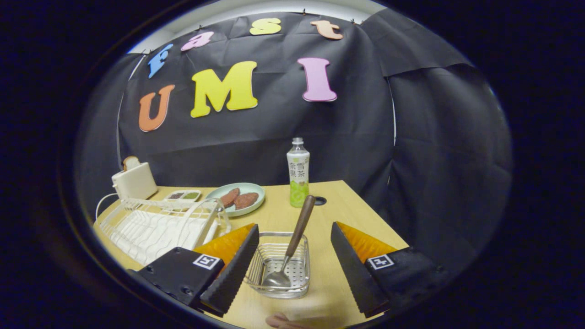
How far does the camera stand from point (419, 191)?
0.480 m

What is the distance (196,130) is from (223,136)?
16.1 centimetres

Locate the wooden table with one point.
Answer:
(352, 214)

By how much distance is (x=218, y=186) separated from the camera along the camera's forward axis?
25.95 inches

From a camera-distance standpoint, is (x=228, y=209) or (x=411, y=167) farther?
(x=411, y=167)

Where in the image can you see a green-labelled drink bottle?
(298, 173)

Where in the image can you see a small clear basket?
[257,269]

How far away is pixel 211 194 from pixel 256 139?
0.324 meters

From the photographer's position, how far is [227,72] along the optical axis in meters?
0.522

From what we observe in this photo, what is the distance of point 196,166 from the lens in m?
0.624

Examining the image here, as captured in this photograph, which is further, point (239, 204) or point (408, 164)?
point (408, 164)

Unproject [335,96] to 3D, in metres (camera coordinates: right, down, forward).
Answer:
(0.195, -0.364, 0.594)

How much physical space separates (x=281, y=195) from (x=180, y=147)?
0.591 m

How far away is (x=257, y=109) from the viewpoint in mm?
593

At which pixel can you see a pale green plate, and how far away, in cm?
(256, 189), 50.6 cm

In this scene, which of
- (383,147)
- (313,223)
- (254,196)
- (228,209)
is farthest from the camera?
(383,147)

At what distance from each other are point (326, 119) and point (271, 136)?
0.259m

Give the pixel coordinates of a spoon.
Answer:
(296, 235)

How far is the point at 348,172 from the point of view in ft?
2.294

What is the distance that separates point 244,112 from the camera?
591mm

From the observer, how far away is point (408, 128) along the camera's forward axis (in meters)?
0.532

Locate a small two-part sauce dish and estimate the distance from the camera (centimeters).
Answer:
(182, 195), 45.7 centimeters

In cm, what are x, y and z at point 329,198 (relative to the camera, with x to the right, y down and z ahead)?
(11.9, 12.4, 45.0)
